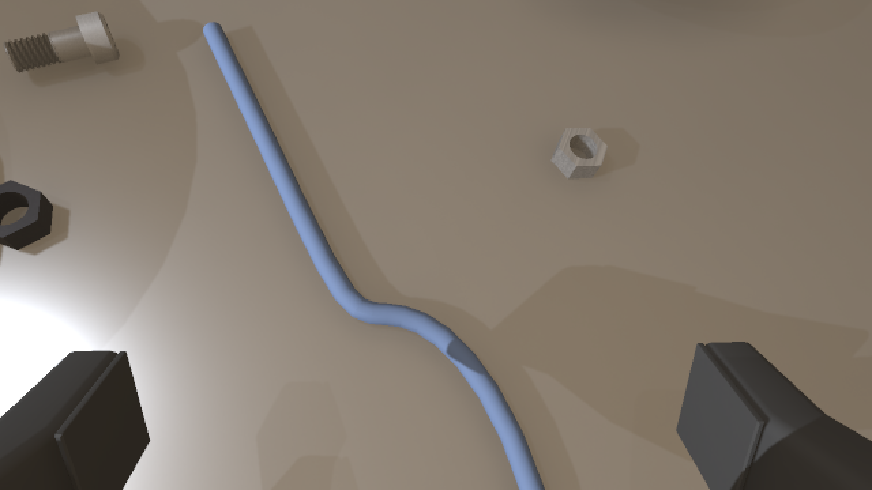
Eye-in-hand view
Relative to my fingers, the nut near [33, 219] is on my left.
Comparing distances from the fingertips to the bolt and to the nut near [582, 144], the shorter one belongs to the nut.
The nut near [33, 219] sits 6.3 inches from the camera.
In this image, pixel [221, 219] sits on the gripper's left.
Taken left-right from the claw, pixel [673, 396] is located 3.1 inches right.
